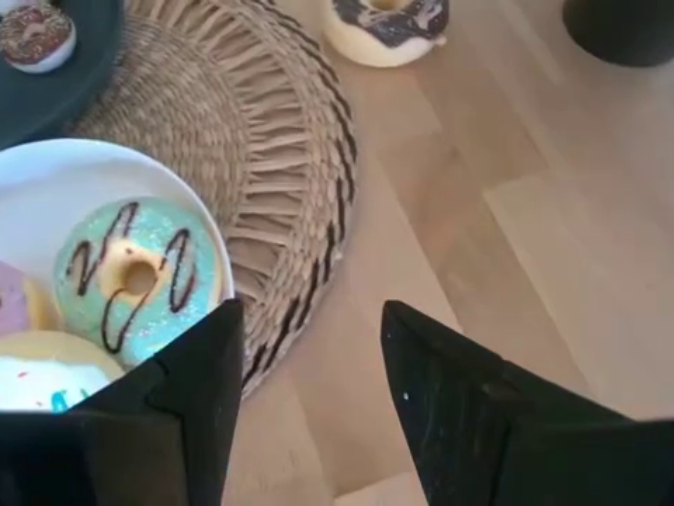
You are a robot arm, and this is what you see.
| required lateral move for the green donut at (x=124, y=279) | left |
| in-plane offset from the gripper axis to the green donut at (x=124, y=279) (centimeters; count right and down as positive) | (-8, 3) |
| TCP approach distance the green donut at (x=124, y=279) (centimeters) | 10 |
